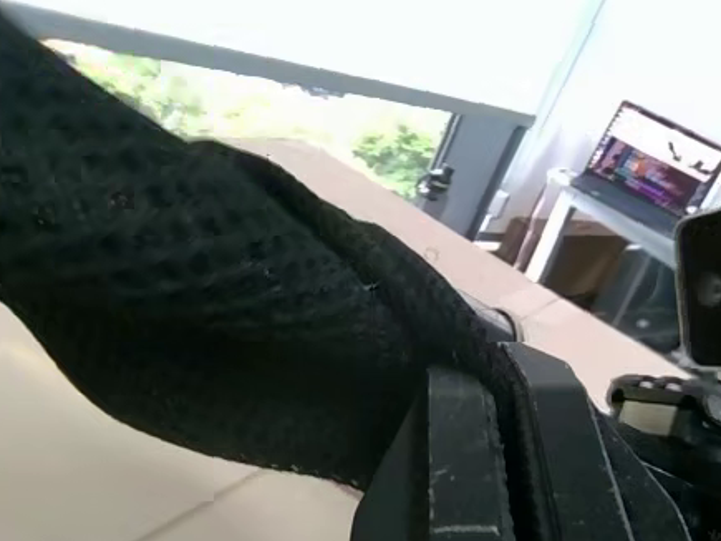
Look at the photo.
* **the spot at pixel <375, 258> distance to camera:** 93 mm
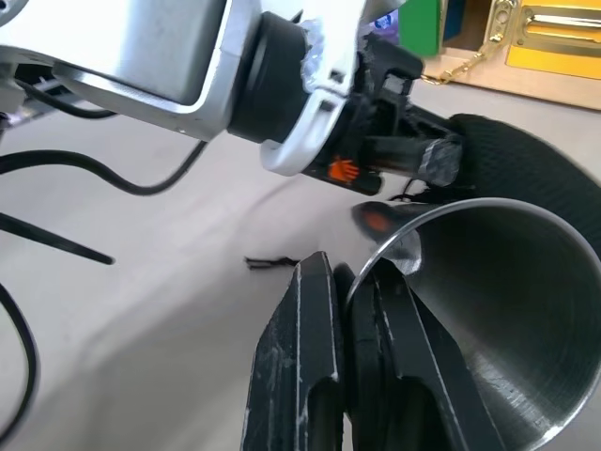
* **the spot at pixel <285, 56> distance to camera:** 124 mm
